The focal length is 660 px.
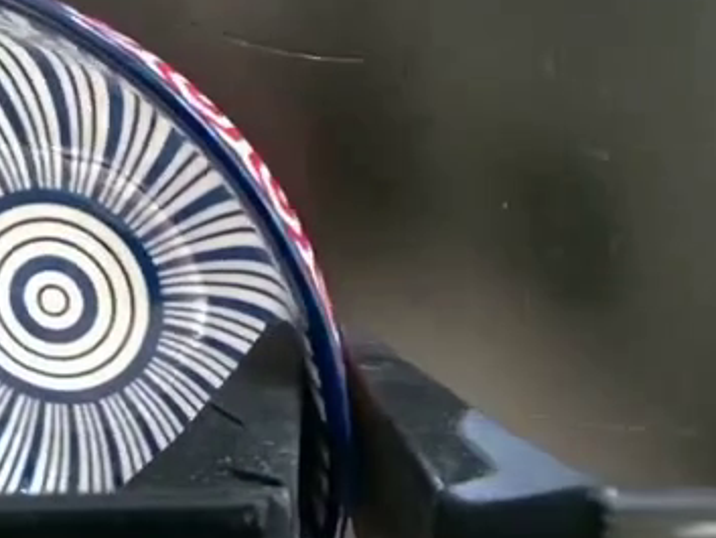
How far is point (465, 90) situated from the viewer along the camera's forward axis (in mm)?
128

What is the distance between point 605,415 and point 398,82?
8.1 centimetres

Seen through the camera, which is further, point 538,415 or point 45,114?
point 538,415

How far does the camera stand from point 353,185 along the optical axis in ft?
0.433

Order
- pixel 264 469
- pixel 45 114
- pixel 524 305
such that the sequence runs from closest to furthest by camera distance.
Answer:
pixel 264 469 → pixel 45 114 → pixel 524 305

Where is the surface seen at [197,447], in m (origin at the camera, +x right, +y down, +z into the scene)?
(-0.016, 0.018, 0.066)

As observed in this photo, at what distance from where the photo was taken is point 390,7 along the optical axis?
12.4 centimetres

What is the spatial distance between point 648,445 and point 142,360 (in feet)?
0.351

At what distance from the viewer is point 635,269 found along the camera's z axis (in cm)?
13.8

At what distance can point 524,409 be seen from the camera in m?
0.146

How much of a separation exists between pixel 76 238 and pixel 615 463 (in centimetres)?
12.2

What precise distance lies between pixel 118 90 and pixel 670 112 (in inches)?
3.97

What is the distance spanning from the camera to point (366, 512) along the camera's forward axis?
0.084 metres

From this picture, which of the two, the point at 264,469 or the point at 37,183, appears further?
the point at 37,183

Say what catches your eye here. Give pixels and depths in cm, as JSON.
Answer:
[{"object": "bowl", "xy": [55, 301], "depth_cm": 12.8}]

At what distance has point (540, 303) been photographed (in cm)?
14.0

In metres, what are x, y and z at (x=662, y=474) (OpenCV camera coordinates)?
(0.064, 0.043, 0.150)

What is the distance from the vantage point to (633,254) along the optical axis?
13.8 centimetres
